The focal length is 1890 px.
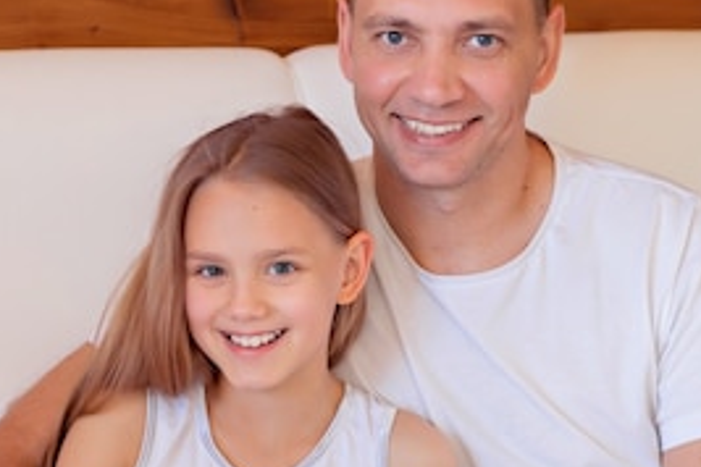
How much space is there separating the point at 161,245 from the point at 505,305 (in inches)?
13.2

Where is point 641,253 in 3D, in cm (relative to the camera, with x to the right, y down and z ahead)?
(28, 2, 178)

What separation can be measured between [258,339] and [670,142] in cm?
62

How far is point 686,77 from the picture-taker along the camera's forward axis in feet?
6.81

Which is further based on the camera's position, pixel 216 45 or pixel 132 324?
pixel 216 45

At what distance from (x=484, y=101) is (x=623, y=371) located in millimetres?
291

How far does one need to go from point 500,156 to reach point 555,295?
0.48 ft

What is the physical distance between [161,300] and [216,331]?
0.07m

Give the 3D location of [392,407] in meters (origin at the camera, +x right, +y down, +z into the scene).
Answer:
(0.04, 0.16, 1.76)

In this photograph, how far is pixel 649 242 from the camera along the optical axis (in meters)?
1.79

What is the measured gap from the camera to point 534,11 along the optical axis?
1.77 meters

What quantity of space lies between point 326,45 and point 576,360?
56cm

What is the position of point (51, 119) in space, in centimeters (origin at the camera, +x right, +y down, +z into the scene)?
(-30, -11, 193)

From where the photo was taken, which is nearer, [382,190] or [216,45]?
[382,190]

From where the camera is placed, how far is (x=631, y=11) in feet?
7.79

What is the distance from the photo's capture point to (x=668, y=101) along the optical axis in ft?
6.78

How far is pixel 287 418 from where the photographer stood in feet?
5.70

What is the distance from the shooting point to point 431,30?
5.65ft

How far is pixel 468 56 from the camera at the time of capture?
1731mm

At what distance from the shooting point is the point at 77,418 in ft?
5.78
